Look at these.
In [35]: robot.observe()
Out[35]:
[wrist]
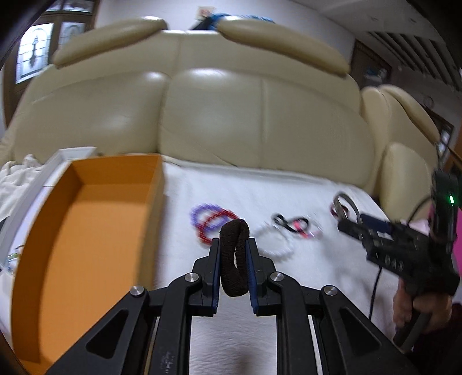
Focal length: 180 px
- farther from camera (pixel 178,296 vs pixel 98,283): pixel 98,283
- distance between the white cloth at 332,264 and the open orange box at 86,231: 383 mm
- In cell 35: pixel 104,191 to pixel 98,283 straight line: 169 mm
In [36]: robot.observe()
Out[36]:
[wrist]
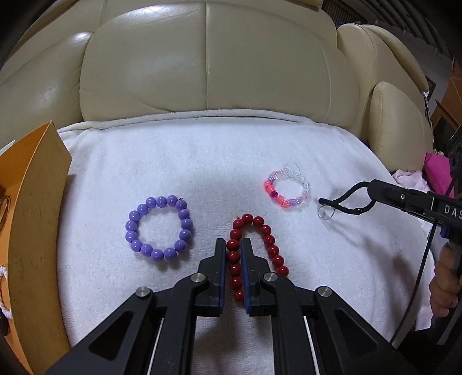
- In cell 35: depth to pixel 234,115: 361 mm
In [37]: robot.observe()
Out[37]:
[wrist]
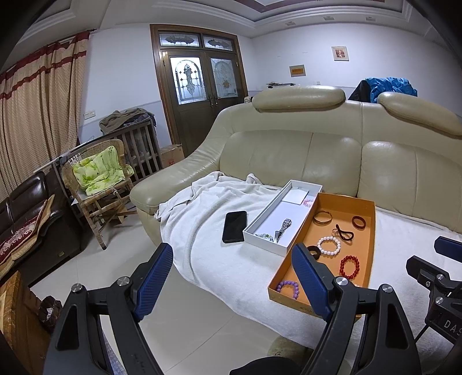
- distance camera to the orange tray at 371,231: 380 mm
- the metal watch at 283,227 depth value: 503 mm
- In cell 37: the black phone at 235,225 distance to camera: 561 mm
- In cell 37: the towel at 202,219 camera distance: 613 mm
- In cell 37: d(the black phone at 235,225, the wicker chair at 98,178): 1405 mm
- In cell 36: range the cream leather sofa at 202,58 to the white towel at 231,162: 181 mm
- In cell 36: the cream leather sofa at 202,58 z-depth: 208 mm
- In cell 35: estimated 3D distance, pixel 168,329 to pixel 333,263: 269 mm
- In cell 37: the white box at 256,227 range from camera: 529 mm
